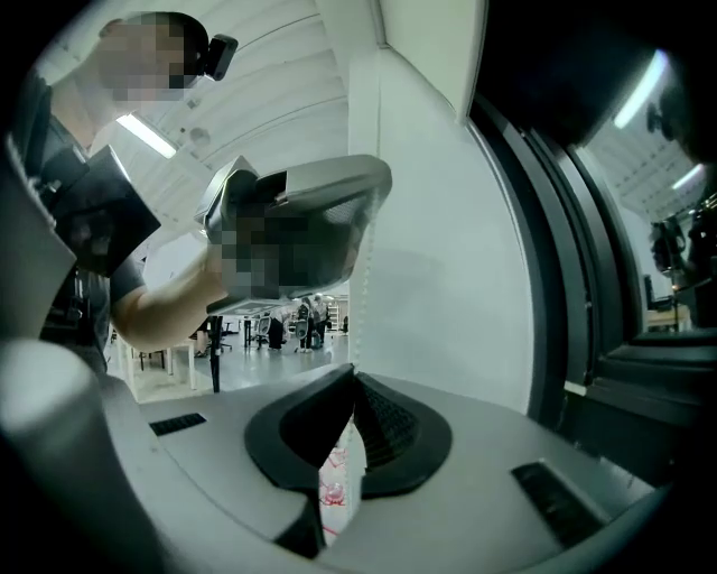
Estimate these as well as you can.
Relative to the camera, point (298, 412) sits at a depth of 6.3 cm.
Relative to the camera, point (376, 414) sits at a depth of 7.9 cm.
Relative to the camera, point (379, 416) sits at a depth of 7.8 cm.
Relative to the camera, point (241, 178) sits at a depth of 11.3 cm.
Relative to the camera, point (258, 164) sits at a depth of 147.6 cm.
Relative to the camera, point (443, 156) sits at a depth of 21.9 cm.
